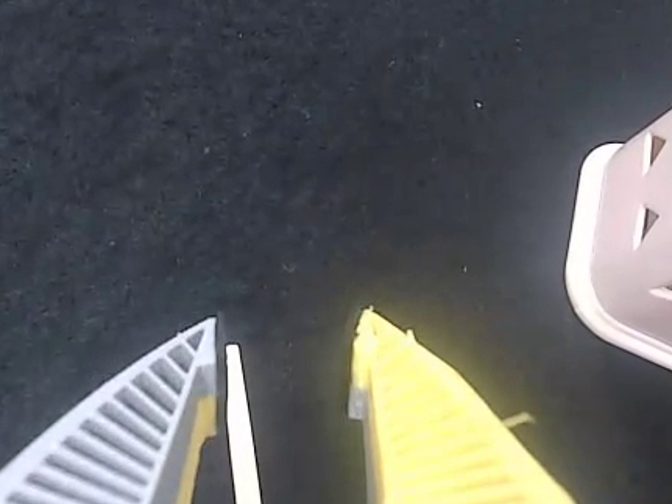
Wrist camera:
1. I want to know how far point [407, 361] is from the camera. Answer in centimeters. Leave out the unit.
12.7
2. Can you tell how far point [364, 287] is from the camera? Answer in centimeters. Leave out the unit.
20.4
3. What is the distance between the camera and point [666, 465]? Answer in centimeters. Leave out the unit.
21.3
4. Estimate the distance between the camera and point [279, 24]. Answer in centimeters. Leave out the unit.
23.1
5. Work out how far point [279, 24] is from point [364, 287]. Answer in centimeters. Leave out the unit.
9.3
6. Between point [438, 428] and point [261, 122], which is at greater depth?
point [261, 122]
